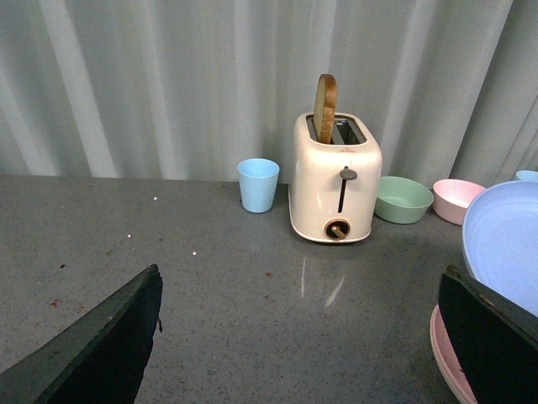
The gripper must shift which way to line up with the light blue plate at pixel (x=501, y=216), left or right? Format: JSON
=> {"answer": "right"}
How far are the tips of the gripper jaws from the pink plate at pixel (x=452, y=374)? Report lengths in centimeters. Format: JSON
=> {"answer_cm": 34.6}
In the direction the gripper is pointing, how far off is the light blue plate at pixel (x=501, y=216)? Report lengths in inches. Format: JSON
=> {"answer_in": 8.5}
